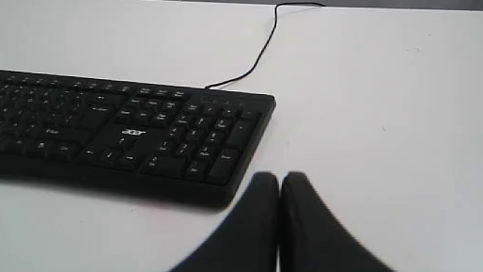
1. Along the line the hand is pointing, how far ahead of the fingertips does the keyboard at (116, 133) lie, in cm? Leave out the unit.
28.4
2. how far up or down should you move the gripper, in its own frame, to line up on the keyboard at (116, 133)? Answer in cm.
down: 10.2
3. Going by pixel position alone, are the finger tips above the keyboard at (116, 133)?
no
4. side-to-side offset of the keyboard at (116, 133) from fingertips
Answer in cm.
left: 14.1
